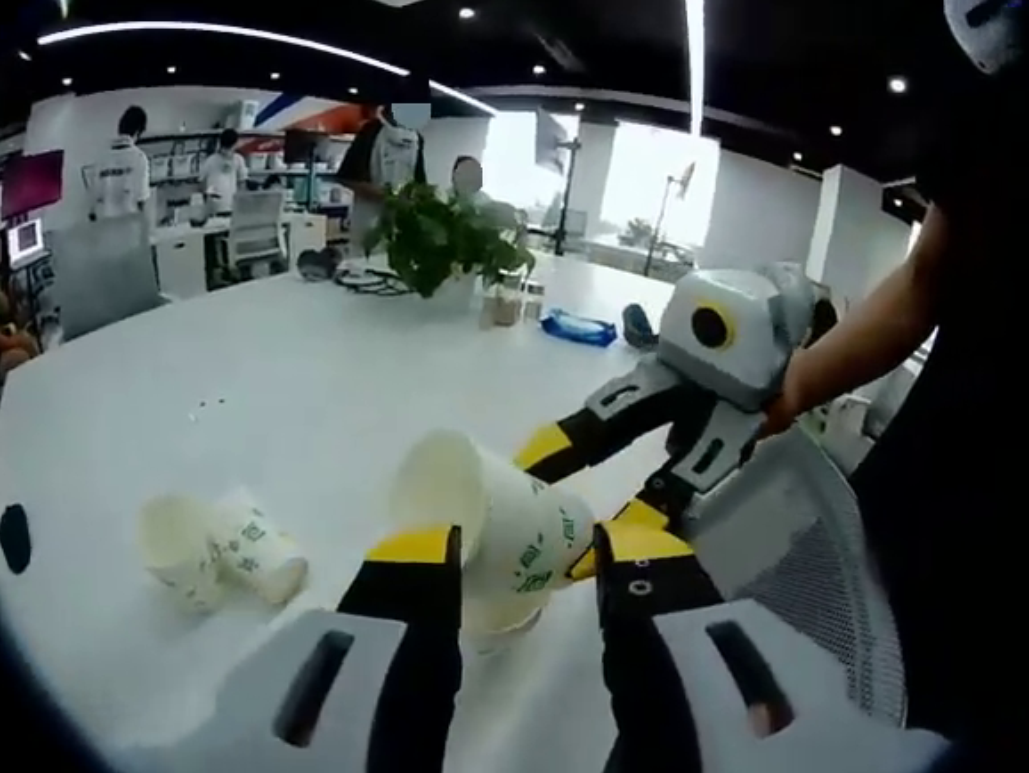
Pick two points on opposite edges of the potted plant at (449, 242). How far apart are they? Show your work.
True size ≈ 23.1 cm
Edges: (418, 291), (474, 206)
Size in pixels = √((474 - 418)² + (291 - 206)²) = 102 px
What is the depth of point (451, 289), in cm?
87.6
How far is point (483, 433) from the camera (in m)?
0.491
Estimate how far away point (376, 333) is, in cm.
72.9
